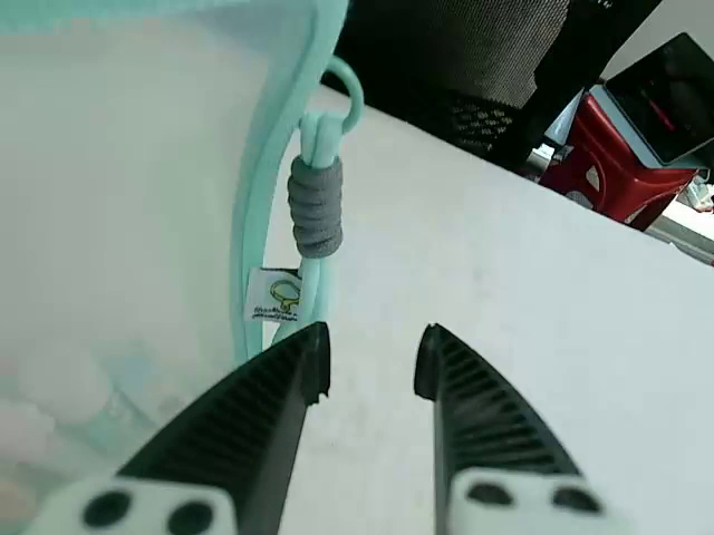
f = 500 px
If I'm looking through this camera, how far away is the point at (587,418)?

About 11.6 in.

I'm wondering how far the point at (65,443) is from the point at (292,353).

About 6.2 in.

hey which is further back, the point at (166,438) or the point at (65,443)

The point at (65,443).

depth of the point at (515,252)

About 13.9 in.

Give me the range from the camera to the point at (292,353).

About 4.8 in.

Depth check: is the point at (245,448) in front of the point at (124,287) from the camera's point of view? Write 1 for yes and 0 for no.

1

